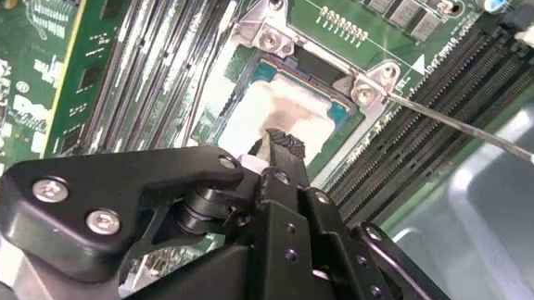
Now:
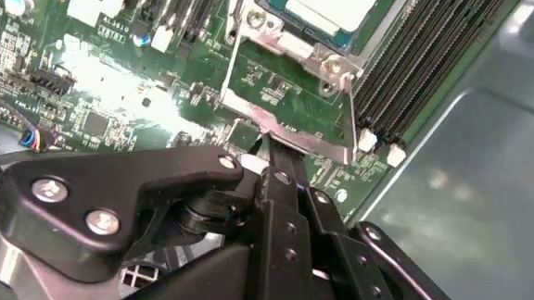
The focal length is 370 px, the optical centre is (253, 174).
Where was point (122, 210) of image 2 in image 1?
on the gripper
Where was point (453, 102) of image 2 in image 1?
[397, 236]
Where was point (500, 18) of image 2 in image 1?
[449, 170]
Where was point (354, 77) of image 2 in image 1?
hidden
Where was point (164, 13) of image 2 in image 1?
hidden
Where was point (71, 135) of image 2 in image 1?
hidden
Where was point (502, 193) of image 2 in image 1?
out of view
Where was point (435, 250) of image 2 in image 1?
out of view
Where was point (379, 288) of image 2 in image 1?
on the gripper
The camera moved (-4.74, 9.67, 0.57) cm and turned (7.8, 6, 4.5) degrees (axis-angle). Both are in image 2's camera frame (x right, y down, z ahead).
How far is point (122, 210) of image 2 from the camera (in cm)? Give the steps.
Same point in image 1: it moves with the camera, so can't triangulate
Estimated depth ≈ 7.4 cm
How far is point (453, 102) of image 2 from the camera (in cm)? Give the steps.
Same point in image 1: (397, 236)
Lens distortion: small
Without the rotation = (397, 236) rotated by (-7.8, -6, -4.5) degrees = (364, 276)
Parallax in y = 276 - 102 = 174 px
Pixels from centre = 276 - 174 = 102 px
Depth = (focal length * move down - pixels from centre * move ahead) / parallax = (370 * 9.67 - 102 * 0.57) / 174 = (3577.9 - 58.14) / 174 = 3519.76 / 174 = 20.2 cm
